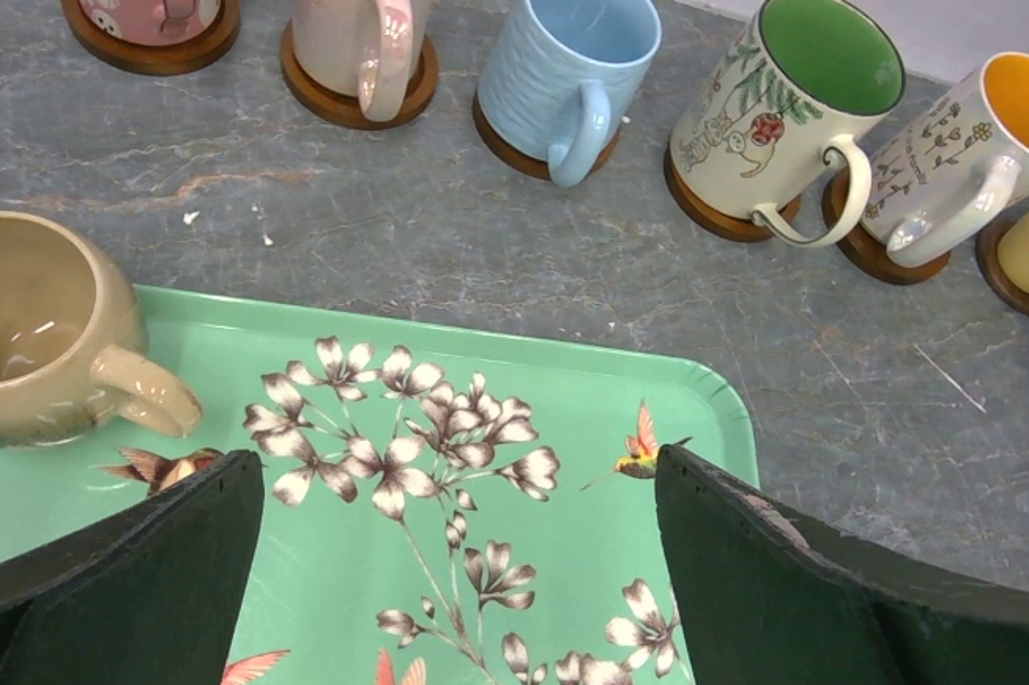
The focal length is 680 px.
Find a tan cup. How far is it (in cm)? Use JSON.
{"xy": [5, 329], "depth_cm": 33.7}
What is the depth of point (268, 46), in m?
0.469
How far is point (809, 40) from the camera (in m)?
0.441
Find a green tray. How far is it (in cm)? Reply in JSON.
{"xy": [344, 589], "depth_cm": 34.9}
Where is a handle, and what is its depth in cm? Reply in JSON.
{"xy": [163, 408], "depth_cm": 30.1}
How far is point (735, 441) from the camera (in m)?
0.426
